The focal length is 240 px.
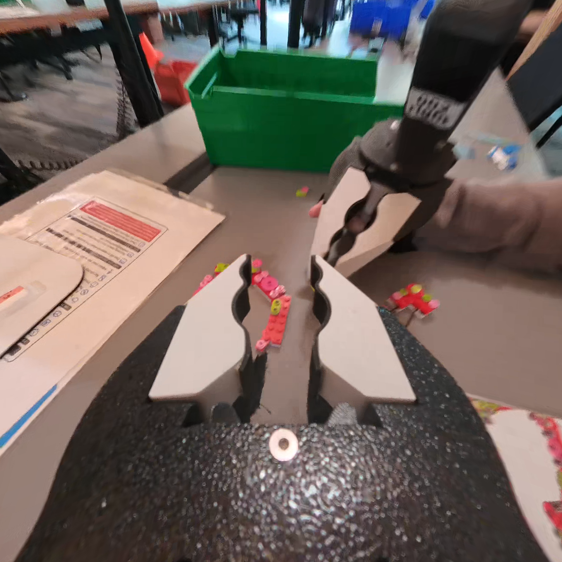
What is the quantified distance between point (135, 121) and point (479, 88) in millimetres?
2644

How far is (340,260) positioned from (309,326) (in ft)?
0.24

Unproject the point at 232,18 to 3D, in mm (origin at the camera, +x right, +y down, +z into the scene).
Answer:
(-666, -3631, 3262)

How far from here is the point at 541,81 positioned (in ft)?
2.28

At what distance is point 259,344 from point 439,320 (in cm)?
17.9

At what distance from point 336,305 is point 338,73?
0.50 m

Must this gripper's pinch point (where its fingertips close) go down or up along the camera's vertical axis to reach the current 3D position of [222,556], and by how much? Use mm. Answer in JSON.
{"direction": "down", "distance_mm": 58}

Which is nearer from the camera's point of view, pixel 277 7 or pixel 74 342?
pixel 74 342

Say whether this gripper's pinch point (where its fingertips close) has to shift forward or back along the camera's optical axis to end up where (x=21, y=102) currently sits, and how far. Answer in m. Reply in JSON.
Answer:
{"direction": "forward", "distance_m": 2.146}

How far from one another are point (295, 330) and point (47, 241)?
293 millimetres

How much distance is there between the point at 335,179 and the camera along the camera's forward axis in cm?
19.8

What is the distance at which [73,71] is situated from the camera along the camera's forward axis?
9.279 feet

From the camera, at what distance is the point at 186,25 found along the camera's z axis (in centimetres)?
410.7

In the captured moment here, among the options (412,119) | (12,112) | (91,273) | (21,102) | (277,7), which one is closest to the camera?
(412,119)

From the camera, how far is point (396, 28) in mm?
1177

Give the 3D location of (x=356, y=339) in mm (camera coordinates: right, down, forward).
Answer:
(25, 20, 79)

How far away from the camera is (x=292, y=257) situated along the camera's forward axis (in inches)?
10.69

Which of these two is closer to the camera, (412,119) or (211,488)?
(211,488)

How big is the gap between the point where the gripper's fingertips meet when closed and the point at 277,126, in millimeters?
255

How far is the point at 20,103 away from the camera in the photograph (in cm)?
227.2

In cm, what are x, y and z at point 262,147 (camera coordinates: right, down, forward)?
(-2.7, -19.5, 34.6)

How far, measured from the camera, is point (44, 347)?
0.20 metres

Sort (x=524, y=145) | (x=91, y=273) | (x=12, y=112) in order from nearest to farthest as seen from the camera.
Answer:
(x=91, y=273), (x=524, y=145), (x=12, y=112)

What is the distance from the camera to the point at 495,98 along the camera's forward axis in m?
0.74

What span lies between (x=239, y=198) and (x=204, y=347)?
29.0cm

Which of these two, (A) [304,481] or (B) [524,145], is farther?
(B) [524,145]

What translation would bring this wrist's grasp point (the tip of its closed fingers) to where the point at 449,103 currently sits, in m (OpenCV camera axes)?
(0.116, -0.107, 0.010)
